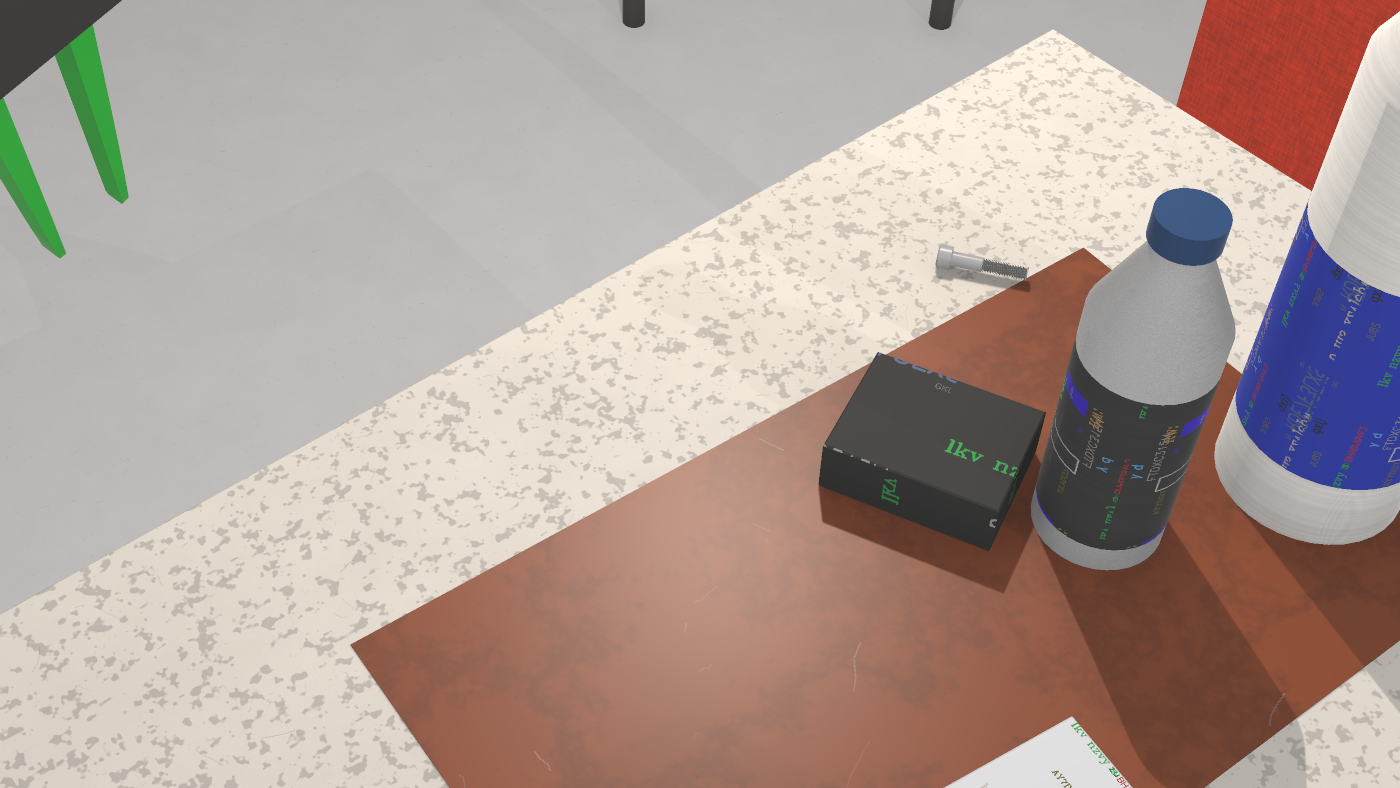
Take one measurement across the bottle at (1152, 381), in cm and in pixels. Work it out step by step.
Real span ≈ 5.9 cm
Endpoints: (1071, 352), (1210, 402)
Span in pixels = √((1210 - 1071)² + (402 - 352)²) = 148 px
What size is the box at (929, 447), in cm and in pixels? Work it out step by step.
Real span ≈ 8.7 cm
Endpoints: (842, 414), (1020, 483)
Span in pixels = √((1020 - 842)² + (483 - 414)²) = 191 px
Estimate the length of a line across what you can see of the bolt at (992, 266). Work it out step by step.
Real span ≈ 4.8 cm
Endpoints: (937, 255), (1027, 273)
Span in pixels = √((1027 - 937)² + (273 - 255)²) = 92 px
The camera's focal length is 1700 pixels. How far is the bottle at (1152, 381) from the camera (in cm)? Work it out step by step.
Depth = focal length · real span / span in pixels = 1700 · 5.9 / 148 = 67.8 cm
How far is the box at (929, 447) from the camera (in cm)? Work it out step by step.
Depth = focal length · real span / span in pixels = 1700 · 8.7 / 191 = 77.4 cm
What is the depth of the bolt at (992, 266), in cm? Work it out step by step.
Depth = focal length · real span / span in pixels = 1700 · 4.8 / 92 = 88.7 cm
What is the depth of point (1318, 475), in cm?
75.0
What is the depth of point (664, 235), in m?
1.85
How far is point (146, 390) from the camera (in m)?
1.68
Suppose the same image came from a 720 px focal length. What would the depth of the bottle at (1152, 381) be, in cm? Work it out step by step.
Depth = focal length · real span / span in pixels = 720 · 5.9 / 148 = 28.7 cm
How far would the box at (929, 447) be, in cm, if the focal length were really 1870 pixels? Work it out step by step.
Depth = focal length · real span / span in pixels = 1870 · 8.7 / 191 = 85.2 cm
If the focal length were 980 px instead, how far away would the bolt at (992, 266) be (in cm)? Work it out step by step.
Depth = focal length · real span / span in pixels = 980 · 4.8 / 92 = 51.1 cm
